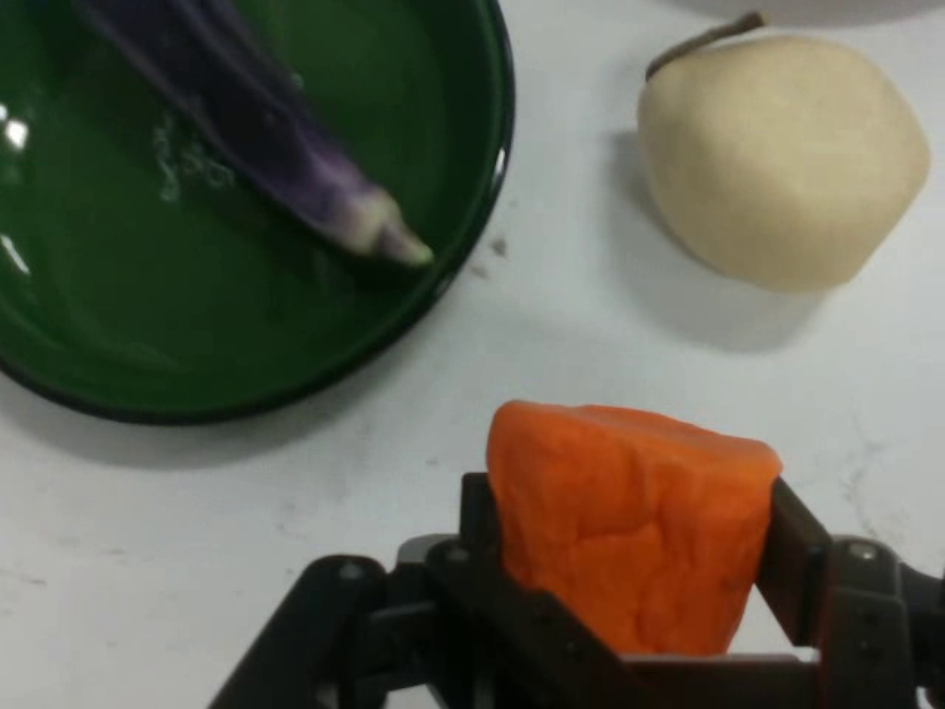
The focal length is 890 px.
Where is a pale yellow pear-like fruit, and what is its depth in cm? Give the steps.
Location: (781, 154)
Opposite edges: (650, 66), (888, 233)
Span in pixels = √((888 − 650)² + (233 − 66)²) = 291 px
Physical span ≈ 9.4 cm
Depth = focal length × physical span ÷ span in pixels = 890 × 9.4 ÷ 291 = 28.7 cm
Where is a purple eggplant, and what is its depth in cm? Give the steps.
Location: (273, 126)
Opposite edges: (224, 157), (294, 87)
Span in pixels = √((294 − 224)² + (157 − 87)²) = 99 px
Physical span ≈ 3.6 cm
Depth = focal length × physical span ÷ span in pixels = 890 × 3.6 ÷ 99 = 32.4 cm
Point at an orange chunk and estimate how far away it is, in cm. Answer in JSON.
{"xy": [634, 525], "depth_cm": 15.9}
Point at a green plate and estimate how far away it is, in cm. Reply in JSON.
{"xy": [133, 318], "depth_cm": 33.3}
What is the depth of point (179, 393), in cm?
30.5
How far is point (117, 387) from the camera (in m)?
0.307
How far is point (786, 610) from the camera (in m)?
0.151
